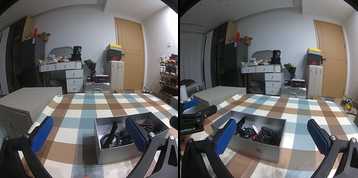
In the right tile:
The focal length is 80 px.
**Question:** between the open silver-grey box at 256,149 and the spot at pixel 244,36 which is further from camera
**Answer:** The spot at pixel 244,36 is the more distant one.

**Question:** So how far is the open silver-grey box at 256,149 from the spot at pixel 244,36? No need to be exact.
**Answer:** Roughly 277 centimeters.

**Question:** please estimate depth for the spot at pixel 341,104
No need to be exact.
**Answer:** Close to 121 centimeters.

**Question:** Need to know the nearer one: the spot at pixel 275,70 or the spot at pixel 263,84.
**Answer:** The spot at pixel 275,70, it seems.

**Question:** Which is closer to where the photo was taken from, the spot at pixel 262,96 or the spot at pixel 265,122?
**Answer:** The spot at pixel 265,122 is in front.

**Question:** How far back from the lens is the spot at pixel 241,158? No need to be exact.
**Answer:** Depth: 14 centimeters.

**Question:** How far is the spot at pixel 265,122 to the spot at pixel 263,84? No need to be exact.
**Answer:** Just about 184 centimeters.

